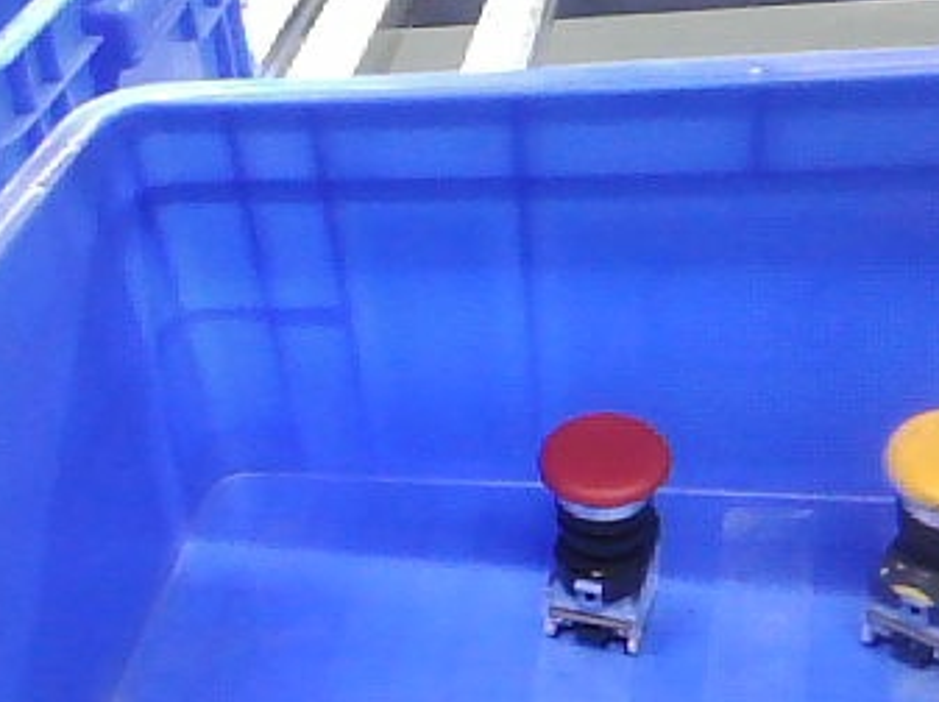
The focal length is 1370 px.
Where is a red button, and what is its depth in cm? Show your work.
Location: (608, 461)
Endpoints: (541, 461), (670, 461)
Size in the image = 670 - 541 = 129 px
True size: about 3.7 cm
Depth = focal length * true size / size in the image = 1370 * 3.7 / 129 = 39.3 cm
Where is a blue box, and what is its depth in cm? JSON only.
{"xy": [174, 497], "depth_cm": 51.2}
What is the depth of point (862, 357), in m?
0.44
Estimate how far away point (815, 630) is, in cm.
44.1
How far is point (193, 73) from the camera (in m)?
0.68
